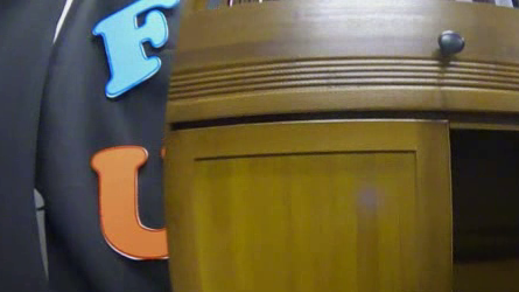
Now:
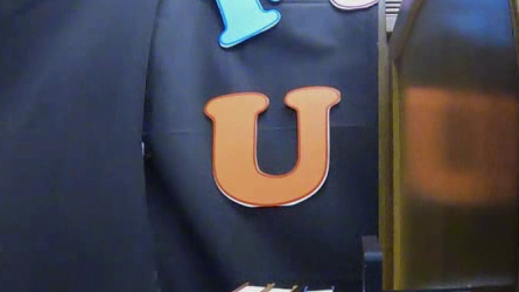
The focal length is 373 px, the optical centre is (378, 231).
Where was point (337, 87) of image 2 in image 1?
hidden
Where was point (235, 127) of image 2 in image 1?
[118, 181]
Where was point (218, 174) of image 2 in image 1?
[105, 228]
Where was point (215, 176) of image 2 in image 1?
[103, 230]
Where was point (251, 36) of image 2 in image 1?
[133, 86]
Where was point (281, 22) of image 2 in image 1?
[161, 70]
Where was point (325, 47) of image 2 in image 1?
hidden
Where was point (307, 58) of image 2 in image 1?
hidden
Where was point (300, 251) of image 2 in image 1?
out of view
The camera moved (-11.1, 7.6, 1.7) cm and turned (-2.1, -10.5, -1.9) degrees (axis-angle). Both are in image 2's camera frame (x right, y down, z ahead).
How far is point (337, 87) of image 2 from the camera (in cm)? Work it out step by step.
Same point in image 1: hidden, so can't triangulate
Depth ≈ 61.2 cm
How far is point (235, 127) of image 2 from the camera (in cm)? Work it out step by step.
Same point in image 1: (118, 181)
Lens distortion: too large to triangulate
Depth ≈ 63.0 cm
